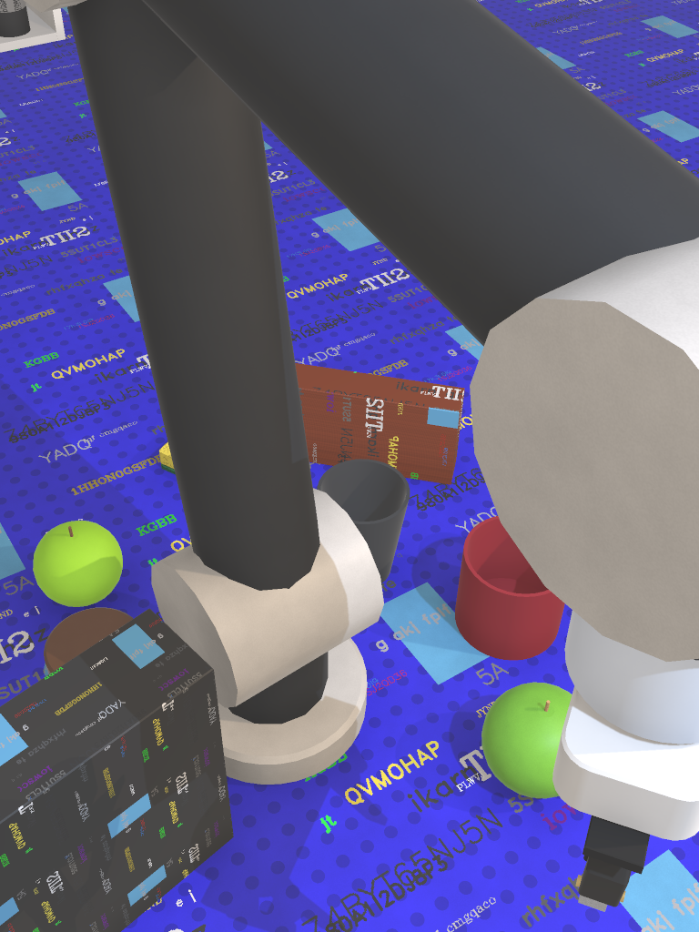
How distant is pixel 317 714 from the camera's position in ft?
2.50

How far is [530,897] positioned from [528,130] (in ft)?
1.81

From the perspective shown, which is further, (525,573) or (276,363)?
(525,573)

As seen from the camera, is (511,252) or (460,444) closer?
(511,252)

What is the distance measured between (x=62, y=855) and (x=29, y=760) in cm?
7.0

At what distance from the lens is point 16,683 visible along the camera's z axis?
820mm

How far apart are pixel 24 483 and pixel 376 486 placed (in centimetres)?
34.1

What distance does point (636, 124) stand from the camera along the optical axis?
1.56 meters

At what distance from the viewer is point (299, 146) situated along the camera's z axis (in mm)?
380

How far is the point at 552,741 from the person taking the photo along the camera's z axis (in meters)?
0.71

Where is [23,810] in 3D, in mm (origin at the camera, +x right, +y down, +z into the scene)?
(-166, 175, 533)

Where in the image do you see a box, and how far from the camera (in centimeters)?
(380, 420), 95.5 centimeters

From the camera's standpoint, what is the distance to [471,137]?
0.32 meters

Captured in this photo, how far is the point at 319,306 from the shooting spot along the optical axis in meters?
1.20

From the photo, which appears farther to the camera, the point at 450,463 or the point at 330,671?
the point at 450,463

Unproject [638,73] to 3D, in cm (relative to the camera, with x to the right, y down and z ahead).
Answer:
(47.0, -63.9, 170.1)

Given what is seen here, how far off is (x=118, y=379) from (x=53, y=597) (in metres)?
0.32

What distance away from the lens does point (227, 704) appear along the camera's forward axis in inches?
27.42
